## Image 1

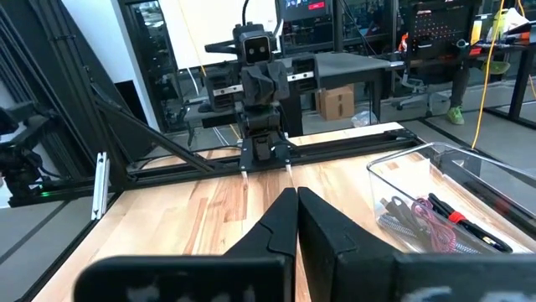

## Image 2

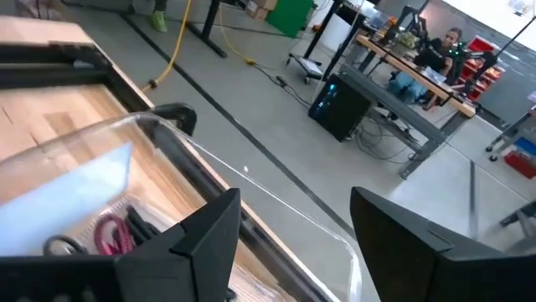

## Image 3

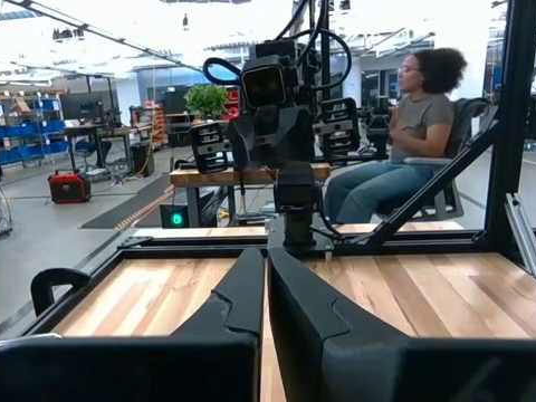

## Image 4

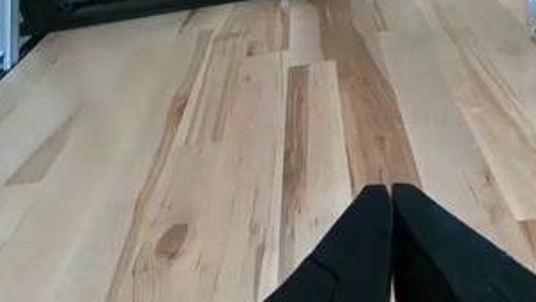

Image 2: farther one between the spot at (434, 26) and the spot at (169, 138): the spot at (434, 26)
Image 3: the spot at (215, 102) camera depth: 2.0 m
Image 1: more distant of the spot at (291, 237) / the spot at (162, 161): the spot at (162, 161)
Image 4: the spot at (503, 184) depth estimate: 0.3 m
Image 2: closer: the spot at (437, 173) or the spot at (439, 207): the spot at (439, 207)
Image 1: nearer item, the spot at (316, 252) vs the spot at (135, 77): the spot at (316, 252)
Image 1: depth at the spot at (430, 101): 3.1 m
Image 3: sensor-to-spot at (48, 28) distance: 4.8 m
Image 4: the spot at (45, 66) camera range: 0.6 m
